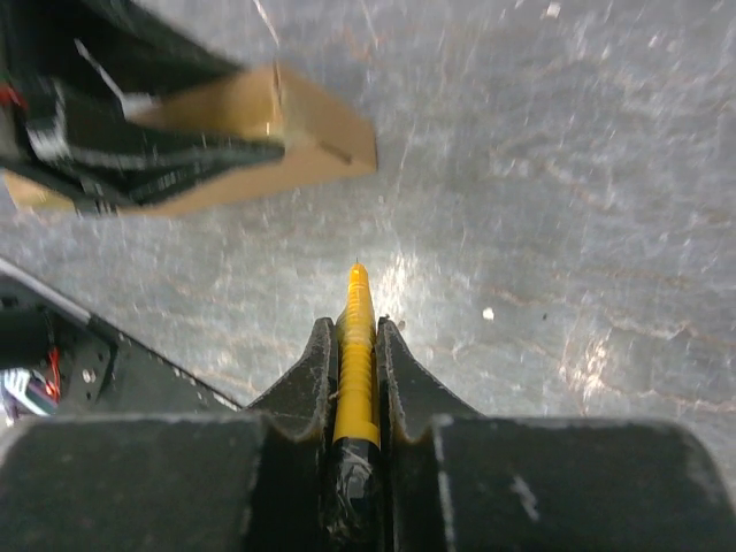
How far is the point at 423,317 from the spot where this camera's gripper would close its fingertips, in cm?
17.3

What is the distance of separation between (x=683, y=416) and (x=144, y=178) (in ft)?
1.05

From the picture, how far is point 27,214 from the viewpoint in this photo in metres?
0.49

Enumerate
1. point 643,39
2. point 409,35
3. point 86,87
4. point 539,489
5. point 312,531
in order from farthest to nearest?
point 409,35 → point 643,39 → point 86,87 → point 312,531 → point 539,489

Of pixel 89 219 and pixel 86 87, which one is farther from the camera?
pixel 89 219

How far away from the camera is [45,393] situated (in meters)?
0.46

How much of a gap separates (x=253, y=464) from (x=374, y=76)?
1.128 ft

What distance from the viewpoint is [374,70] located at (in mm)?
337

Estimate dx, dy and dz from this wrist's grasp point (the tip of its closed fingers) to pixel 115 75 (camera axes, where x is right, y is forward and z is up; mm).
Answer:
(-114, 58, 112)

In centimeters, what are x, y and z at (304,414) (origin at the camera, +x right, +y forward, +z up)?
(-1.1, 7.7, -2.4)

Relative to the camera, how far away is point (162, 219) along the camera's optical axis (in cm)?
41.2

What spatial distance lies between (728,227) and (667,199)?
0.112ft

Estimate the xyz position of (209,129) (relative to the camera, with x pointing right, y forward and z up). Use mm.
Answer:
(-79, 225, 74)

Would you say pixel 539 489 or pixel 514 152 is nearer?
pixel 539 489

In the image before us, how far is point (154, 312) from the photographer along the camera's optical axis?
1.351ft

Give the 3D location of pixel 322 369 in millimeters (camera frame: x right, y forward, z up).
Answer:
(-10, 101, -21)

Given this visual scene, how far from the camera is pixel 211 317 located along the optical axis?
1.270 ft

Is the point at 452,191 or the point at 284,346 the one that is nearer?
the point at 452,191

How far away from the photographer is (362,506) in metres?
0.08

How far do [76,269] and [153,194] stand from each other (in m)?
0.30

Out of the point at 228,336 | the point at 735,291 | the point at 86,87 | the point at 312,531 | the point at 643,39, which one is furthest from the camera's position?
the point at 228,336

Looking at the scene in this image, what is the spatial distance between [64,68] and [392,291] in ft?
0.74

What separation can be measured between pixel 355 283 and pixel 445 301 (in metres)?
0.15

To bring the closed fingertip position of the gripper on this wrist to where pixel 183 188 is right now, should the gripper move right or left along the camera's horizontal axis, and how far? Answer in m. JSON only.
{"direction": "left", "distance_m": 0.092}

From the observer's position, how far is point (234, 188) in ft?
1.10

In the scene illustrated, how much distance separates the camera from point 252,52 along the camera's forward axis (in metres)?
0.38

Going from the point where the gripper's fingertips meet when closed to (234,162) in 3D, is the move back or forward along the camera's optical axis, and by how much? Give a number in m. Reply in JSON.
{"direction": "forward", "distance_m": 0.078}
